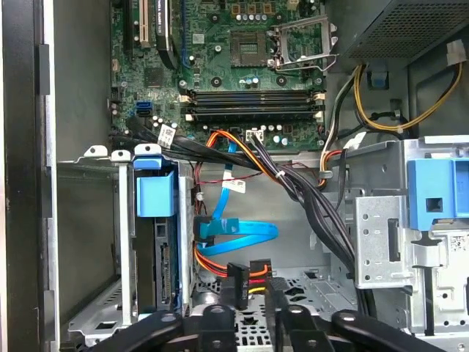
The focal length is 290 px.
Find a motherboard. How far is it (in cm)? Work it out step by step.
Position in the image: (194, 72)
Opposite edges: (112, 76), (323, 76)
Apparent size = 323 - 112 = 211 px
True size: about 24.4 cm
Depth = focal length * true size / apparent size = 290 * 24.4 / 211 = 33.5 cm
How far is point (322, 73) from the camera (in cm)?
33.9
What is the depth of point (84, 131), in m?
0.264
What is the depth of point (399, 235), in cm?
19.2
